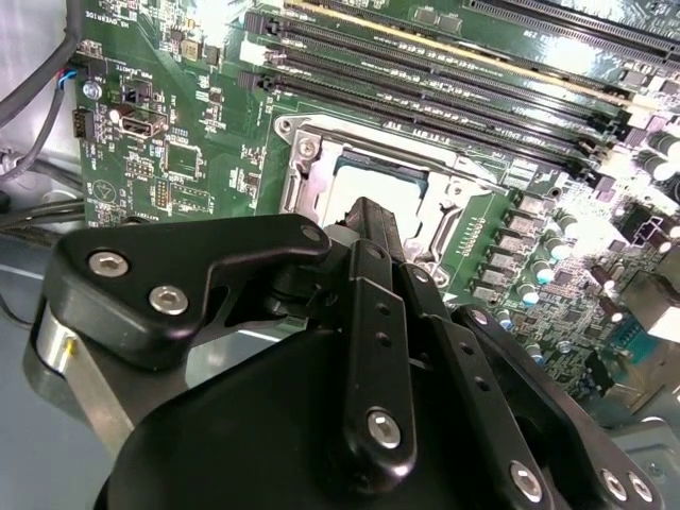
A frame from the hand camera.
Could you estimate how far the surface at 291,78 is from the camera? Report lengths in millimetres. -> approximately 173 millimetres
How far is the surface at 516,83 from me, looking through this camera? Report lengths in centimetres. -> approximately 16.8 centimetres
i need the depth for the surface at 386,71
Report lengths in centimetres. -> approximately 17.0 centimetres
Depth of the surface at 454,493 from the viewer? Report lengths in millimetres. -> approximately 68 millimetres
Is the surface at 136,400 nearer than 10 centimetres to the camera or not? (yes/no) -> yes
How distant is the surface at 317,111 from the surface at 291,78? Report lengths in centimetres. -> approximately 1.8 centimetres
